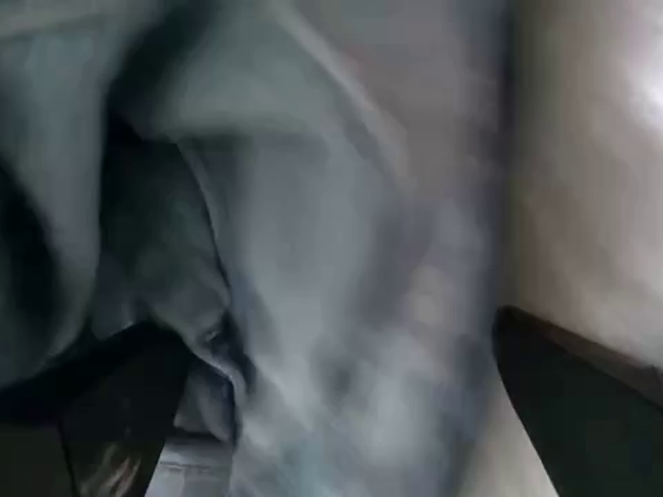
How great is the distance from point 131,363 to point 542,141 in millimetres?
91

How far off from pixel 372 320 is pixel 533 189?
48 mm

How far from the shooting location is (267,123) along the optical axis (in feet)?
0.35

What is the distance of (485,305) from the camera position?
0.11m

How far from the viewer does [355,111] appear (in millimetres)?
103

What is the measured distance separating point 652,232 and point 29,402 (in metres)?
0.10

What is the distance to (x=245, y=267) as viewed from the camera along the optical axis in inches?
4.61

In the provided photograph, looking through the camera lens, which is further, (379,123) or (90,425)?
(379,123)

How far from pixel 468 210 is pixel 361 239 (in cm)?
2.6

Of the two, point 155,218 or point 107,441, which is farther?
point 155,218

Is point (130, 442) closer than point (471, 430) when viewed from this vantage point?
Yes

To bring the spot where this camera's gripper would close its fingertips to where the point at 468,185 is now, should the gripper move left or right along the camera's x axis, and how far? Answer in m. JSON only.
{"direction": "right", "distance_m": 0.029}

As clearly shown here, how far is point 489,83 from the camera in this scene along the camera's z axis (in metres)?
0.10

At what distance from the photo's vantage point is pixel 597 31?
3.45 inches

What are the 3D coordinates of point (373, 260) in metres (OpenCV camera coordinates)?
(0.010, 0.003, 0.111)

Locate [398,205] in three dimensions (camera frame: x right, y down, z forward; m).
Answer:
(0.016, -0.010, 0.107)

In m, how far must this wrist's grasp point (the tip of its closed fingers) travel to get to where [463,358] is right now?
0.03

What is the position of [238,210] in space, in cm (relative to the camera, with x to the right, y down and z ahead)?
(-2.4, -1.0, 11.5)

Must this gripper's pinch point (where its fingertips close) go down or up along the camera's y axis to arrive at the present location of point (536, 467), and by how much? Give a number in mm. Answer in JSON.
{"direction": "down", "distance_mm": 30}

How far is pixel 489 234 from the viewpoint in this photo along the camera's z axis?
0.347 ft

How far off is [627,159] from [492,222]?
0.095ft

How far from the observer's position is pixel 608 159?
0.09 metres

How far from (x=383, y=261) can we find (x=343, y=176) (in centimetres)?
2.3

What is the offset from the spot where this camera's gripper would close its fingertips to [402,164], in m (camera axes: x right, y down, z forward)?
(0.014, -0.038, -0.004)

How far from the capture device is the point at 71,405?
0.191ft
